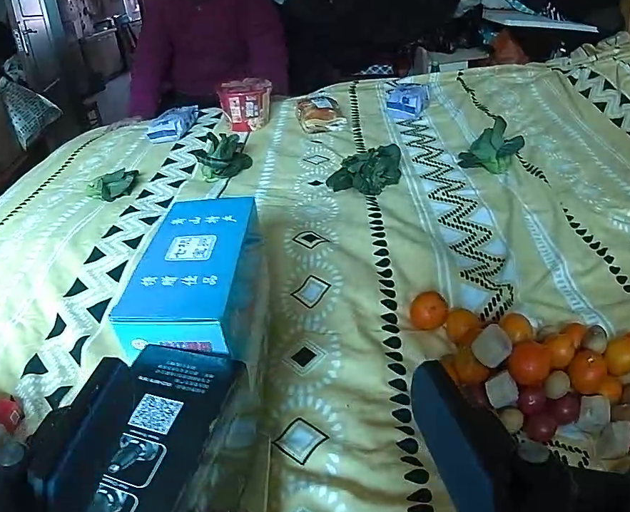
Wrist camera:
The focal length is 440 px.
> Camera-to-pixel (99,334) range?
Roughly 18.0 inches.
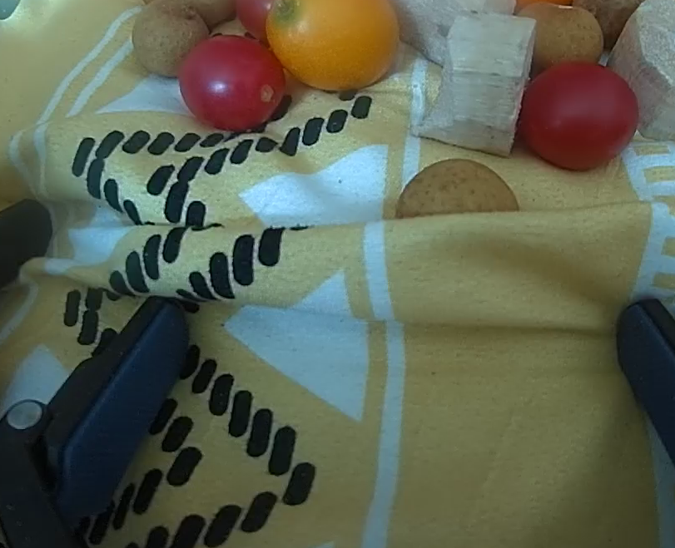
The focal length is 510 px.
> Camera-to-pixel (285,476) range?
Roughly 3.4 inches.
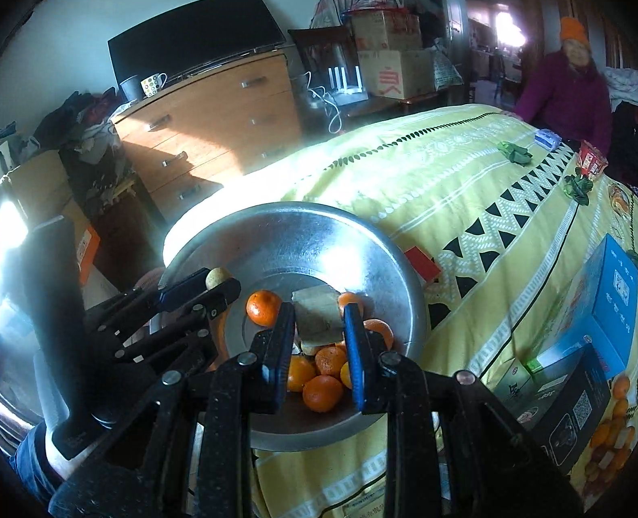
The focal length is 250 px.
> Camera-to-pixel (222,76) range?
Roughly 28.7 inches.
